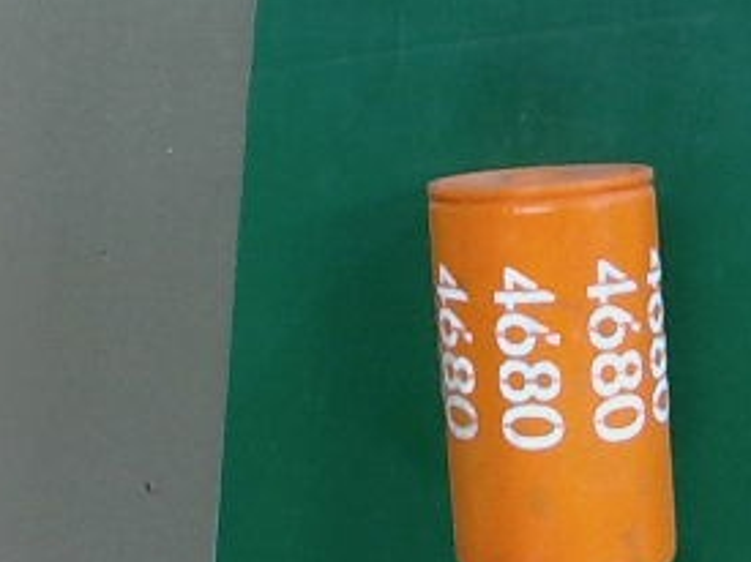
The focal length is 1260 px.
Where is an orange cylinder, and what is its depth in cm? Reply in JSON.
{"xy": [547, 252], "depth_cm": 23.9}
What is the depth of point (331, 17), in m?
0.27
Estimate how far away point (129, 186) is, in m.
0.35
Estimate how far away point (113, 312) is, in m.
0.35
